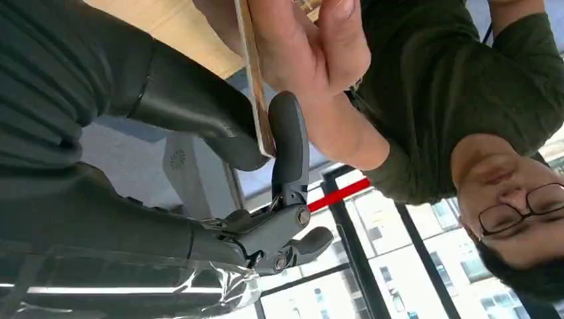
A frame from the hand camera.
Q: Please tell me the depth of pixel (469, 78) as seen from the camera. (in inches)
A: roughly 21.9 in
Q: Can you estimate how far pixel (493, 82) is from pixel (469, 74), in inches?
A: roughly 1.7 in
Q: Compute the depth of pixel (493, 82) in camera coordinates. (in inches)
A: roughly 21.2 in
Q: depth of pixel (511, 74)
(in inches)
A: roughly 21.3 in
